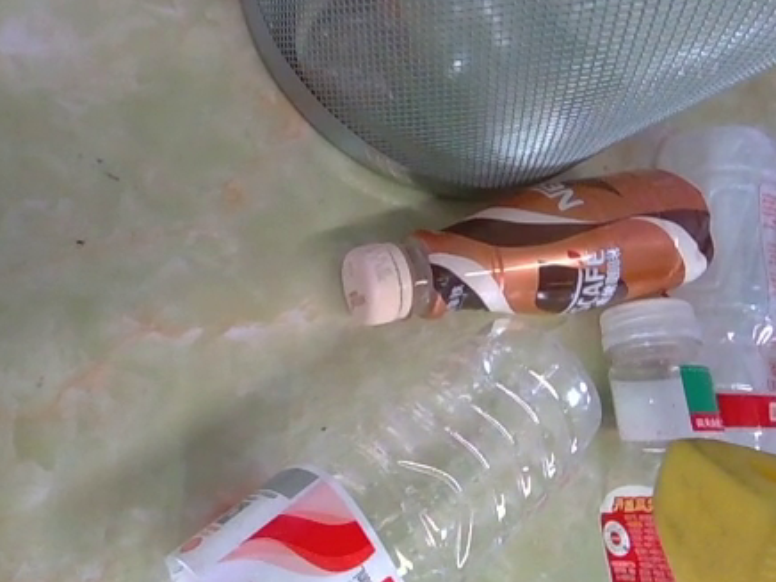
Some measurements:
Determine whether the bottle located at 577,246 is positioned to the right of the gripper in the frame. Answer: yes
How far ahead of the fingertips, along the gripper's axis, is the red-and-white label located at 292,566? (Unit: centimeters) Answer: 5.3
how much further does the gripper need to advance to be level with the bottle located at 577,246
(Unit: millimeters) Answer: 176
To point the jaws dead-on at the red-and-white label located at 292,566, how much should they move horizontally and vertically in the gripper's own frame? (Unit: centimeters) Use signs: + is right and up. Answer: [-0.6, -11.0]
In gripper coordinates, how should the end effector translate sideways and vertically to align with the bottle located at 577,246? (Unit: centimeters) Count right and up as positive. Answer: [10.7, -7.9]
